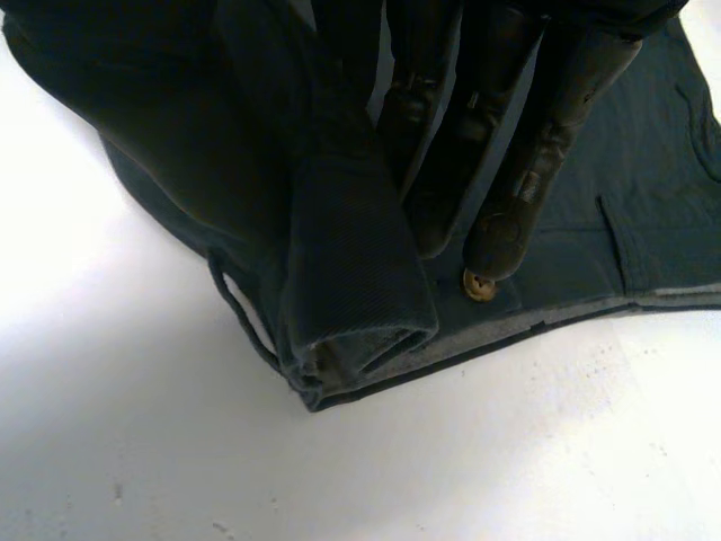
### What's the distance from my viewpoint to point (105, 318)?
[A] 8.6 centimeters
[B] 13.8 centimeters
[B] 13.8 centimeters

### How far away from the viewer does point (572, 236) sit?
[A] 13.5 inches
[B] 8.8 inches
[B] 8.8 inches

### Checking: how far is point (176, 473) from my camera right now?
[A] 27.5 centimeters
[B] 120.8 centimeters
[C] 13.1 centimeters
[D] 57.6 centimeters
[C] 13.1 centimeters

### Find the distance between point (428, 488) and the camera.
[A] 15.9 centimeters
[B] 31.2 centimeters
[A] 15.9 centimeters

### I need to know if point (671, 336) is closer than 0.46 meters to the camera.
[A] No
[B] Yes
[B] Yes

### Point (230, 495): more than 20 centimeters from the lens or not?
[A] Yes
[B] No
[B] No

